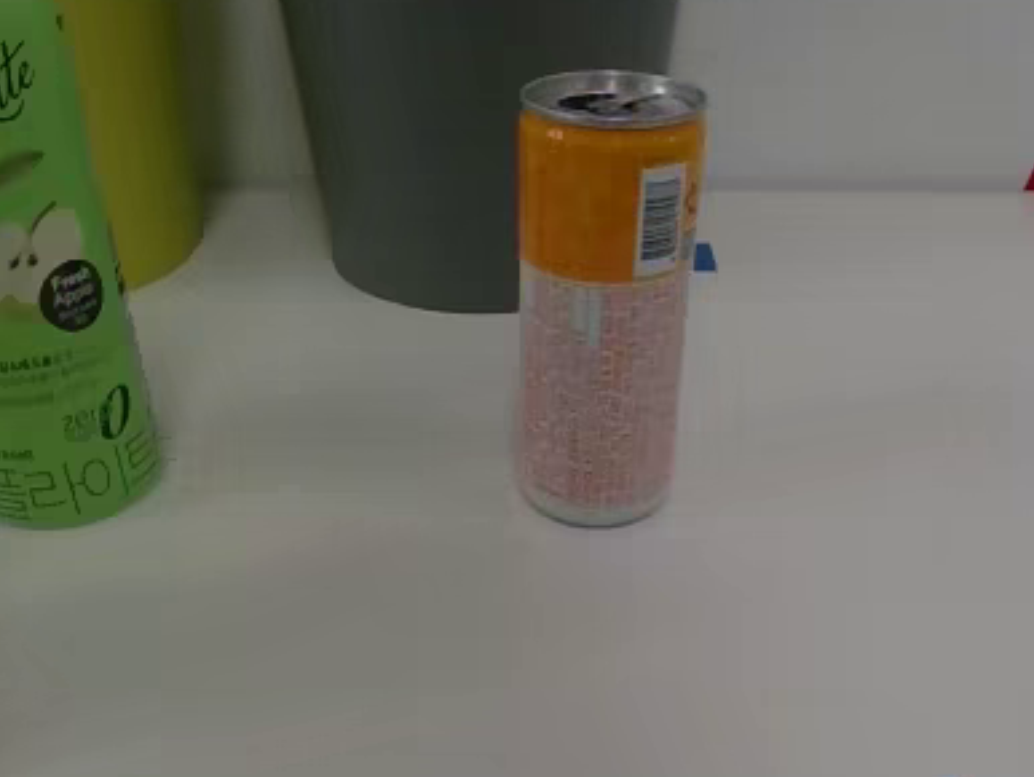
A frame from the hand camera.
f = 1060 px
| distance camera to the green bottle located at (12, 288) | 0.30 m |
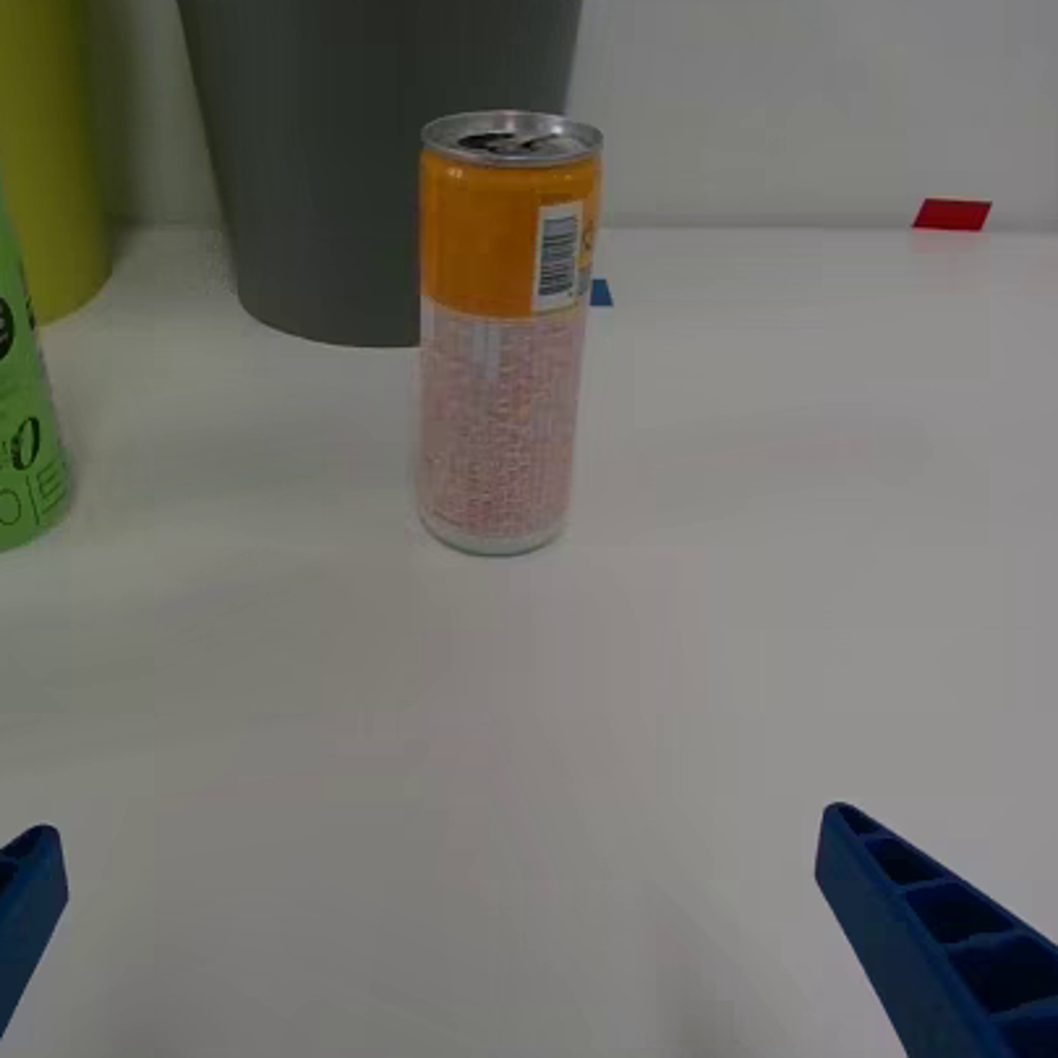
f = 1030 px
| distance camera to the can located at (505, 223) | 0.28 m |
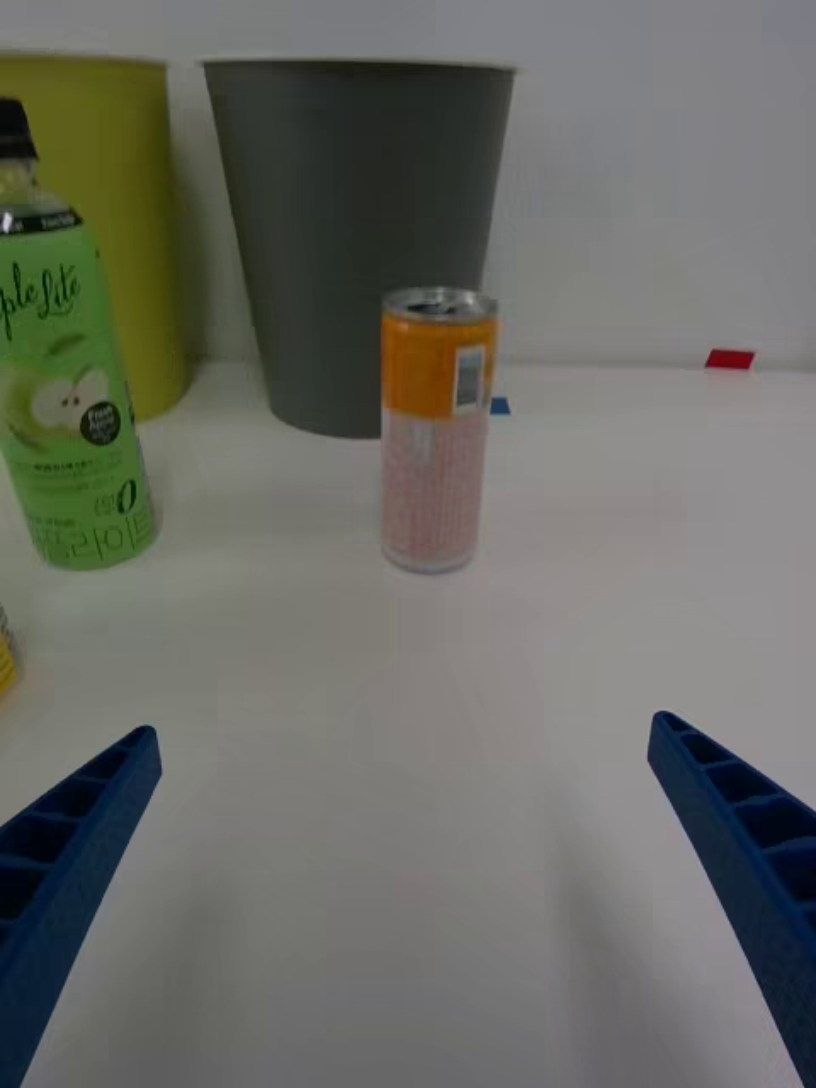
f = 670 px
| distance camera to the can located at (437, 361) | 0.28 m |
